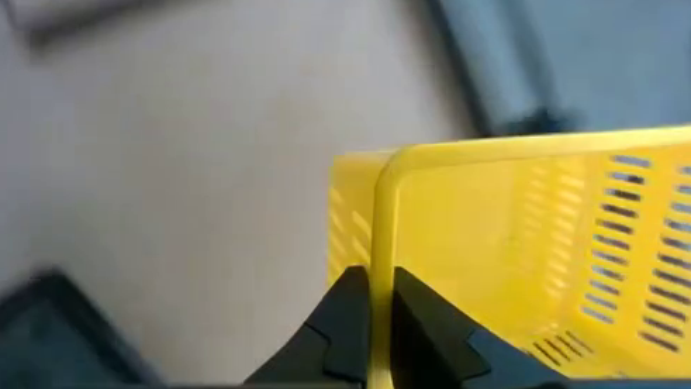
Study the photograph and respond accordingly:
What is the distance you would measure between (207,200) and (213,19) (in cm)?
9.6

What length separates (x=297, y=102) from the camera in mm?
271

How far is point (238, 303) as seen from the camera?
24.8 centimetres

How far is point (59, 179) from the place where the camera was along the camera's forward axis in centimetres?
20.9

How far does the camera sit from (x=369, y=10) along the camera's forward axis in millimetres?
298

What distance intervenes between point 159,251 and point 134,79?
85mm

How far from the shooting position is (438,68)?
1.064ft

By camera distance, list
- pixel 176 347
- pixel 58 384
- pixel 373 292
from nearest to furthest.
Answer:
pixel 373 292, pixel 58 384, pixel 176 347

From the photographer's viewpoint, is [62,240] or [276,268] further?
[276,268]

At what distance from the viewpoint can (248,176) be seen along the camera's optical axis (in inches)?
9.99

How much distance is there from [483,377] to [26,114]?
223mm

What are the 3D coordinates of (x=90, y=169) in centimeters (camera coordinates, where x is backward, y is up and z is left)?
(-21.5, 1.1, 12.0)

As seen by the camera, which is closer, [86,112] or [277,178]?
[86,112]

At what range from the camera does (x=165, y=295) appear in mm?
229

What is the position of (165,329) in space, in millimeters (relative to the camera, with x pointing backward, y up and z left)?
(-229, -68, 91)

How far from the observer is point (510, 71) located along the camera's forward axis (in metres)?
0.360

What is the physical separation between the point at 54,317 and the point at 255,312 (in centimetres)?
9.6

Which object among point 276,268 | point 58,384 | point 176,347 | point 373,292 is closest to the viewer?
point 373,292

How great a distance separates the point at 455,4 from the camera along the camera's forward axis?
0.333 meters

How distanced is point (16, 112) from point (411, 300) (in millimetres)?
203

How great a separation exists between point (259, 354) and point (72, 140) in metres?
0.144

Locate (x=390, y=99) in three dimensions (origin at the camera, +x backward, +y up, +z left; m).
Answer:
(-0.304, 0.062, -0.029)

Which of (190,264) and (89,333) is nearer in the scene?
(89,333)
